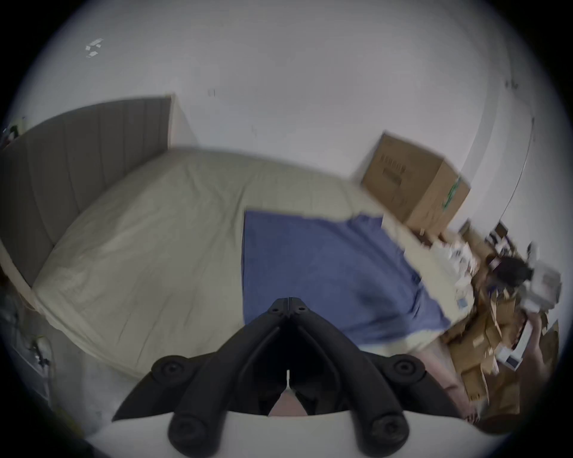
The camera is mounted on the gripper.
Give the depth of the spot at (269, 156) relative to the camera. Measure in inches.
44 in
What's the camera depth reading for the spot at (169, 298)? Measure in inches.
10 in
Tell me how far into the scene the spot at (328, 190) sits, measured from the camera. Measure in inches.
36 in
